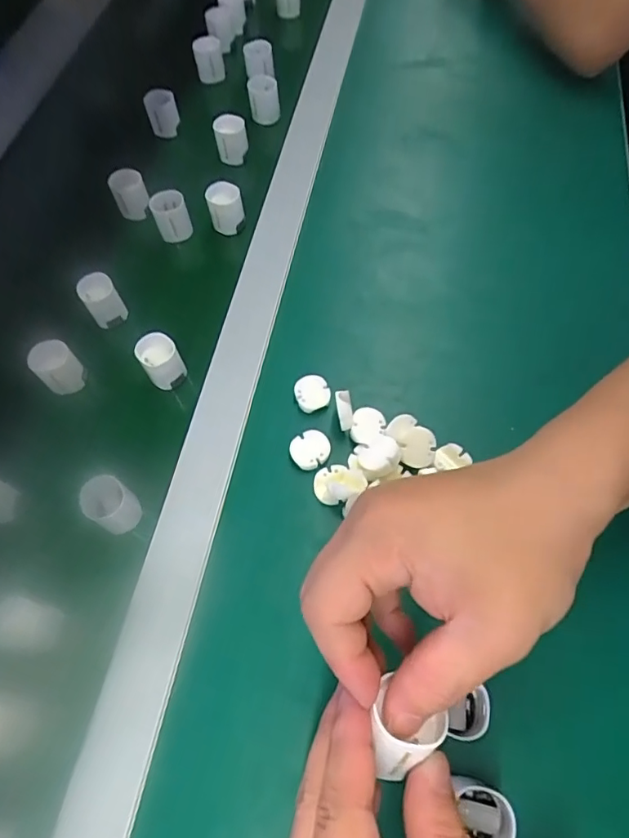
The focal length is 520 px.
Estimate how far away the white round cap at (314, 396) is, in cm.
39.2
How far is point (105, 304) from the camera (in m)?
0.42
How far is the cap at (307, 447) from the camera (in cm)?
37.1
